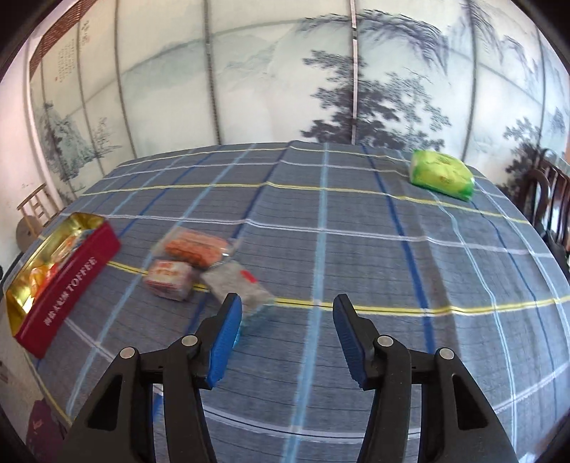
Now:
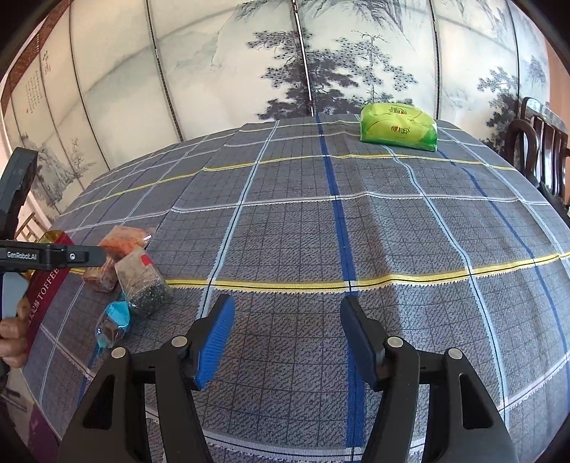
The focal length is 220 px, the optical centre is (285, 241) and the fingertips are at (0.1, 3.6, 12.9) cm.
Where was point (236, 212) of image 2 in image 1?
[320, 237]
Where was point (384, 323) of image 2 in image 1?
[448, 340]
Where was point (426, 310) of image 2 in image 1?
[470, 332]
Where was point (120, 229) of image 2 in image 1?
[187, 232]
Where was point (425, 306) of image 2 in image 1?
[469, 329]
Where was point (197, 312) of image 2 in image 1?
[308, 330]
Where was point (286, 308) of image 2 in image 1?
[384, 326]
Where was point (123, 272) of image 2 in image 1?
[220, 285]
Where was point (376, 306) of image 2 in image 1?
[443, 328]
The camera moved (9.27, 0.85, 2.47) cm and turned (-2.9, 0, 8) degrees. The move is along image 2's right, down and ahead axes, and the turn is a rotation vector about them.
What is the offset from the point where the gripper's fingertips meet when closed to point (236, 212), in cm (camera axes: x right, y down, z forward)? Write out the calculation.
Same point in image 1: (320, 237)
Lens distortion: small
Corrected for the turn = (320, 237) rotated by (2.9, 0, -8) degrees = (318, 221)
Disparity in x = 318 − 236 = 82 px
Pixels from centre = 318 − 285 = 33 px
Depth = (focal length × move right − pixels from centre × move ahead) ÷ disparity = (220 × 9.27 − 33 × 2.47) ÷ 82 = (2039.4 − 81.51) ÷ 82 = 1957.89 ÷ 82 = 23.9 cm
Right of the camera ≈ -5.5 cm
Down from the camera ≈ -3.3 cm
From the fingertips = (right, down, depth) − fingertips = (-5.5, -3.3, 23.9) − (0.1, 3.6, 12.9) = (-5.6, -6.9, 11.0) cm
Is that point where the fingertips would close? no
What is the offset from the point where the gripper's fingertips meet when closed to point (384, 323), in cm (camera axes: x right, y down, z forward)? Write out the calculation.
Same point in image 1: (448, 340)
Lens distortion: too large to triangulate
Estimated depth ≈ 11.8 cm
Right of the camera ≈ 6.1 cm
Down from the camera ≈ 5.0 cm
From the fingertips = (right, down, depth) − fingertips = (6.1, 5.0, 11.8) − (0.1, 3.6, 12.9) = (6.0, 1.4, -1.1) cm
Is that point where the fingertips would close? no
